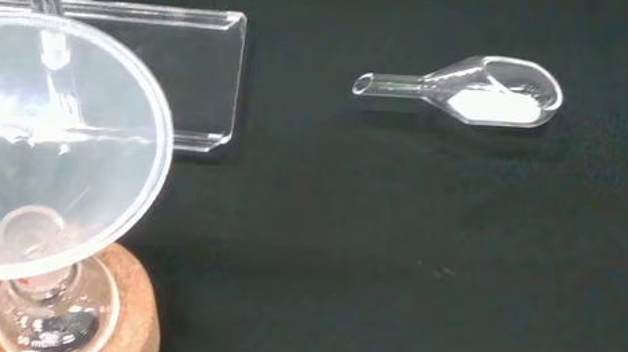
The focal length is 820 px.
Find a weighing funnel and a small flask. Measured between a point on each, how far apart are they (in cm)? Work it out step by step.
Weighing funnel: at (482, 94), depth ≈ 43.0 cm
Small flask: at (53, 316), depth ≈ 32.4 cm
Offset in the image plane ≈ 22.2 cm
Depth offset = 43.0 - 32.4 = 10.6 cm
Straight-line distance = √(offset in the image plane² + depth offset²) = √(22.2² + 10.6²) = 24.6 cm
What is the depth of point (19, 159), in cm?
28.2
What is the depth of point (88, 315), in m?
0.330
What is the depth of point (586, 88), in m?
0.456
